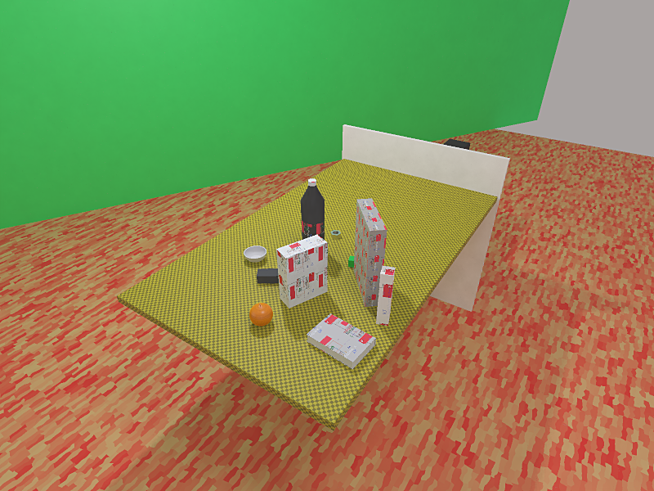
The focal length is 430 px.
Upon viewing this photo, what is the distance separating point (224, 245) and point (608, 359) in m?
2.018

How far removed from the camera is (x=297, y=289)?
1.400 metres

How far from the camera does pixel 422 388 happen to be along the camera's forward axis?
205.8 centimetres

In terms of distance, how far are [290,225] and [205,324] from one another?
65.5cm

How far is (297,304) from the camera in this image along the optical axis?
1.433 metres

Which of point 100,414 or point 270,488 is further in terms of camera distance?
point 100,414

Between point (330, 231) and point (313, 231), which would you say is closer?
point (313, 231)

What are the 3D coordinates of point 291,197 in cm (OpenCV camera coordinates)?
(-17.4, -23.4, 209.4)

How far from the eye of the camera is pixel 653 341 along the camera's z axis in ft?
7.592

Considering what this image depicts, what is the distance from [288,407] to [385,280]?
102.1cm

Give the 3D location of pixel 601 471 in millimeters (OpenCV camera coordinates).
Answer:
(1104, 910, 1721)

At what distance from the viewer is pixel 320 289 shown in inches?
57.77

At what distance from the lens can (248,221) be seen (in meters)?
1.901

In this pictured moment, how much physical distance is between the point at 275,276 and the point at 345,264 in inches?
10.93

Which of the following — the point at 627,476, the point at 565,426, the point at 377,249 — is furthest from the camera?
the point at 565,426

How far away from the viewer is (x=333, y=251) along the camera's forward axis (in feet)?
5.583

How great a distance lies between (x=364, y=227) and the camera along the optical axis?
1.341m
